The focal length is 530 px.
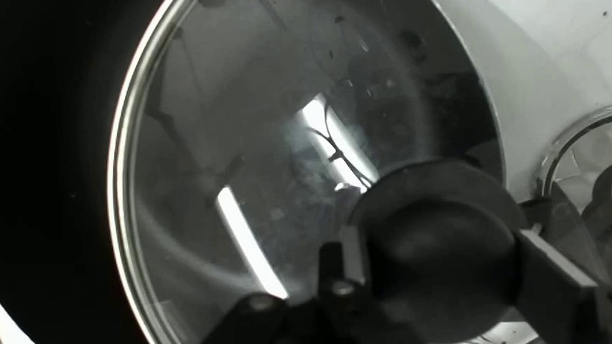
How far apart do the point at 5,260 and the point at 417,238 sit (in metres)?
0.224

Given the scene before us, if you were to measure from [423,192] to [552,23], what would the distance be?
0.612 feet

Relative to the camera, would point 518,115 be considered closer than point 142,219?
No

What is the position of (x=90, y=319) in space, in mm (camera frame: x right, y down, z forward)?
(-120, 83, 297)

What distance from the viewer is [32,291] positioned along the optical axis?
0.281 metres

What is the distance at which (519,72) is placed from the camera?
0.982 feet

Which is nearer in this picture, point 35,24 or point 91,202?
point 35,24

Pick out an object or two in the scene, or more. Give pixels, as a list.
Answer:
- lid (382, 113)

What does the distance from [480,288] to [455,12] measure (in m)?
0.198

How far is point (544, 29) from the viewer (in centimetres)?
29.0

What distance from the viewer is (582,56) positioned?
11.44 inches

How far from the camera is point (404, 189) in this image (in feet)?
0.528

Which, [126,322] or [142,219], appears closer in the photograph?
[142,219]

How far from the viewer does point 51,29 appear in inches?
10.60

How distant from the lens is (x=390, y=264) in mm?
148

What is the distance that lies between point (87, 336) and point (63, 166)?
0.098m

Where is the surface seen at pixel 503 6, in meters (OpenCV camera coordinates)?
(0.109, -0.092, 0.291)

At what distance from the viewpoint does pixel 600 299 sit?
11.6 centimetres
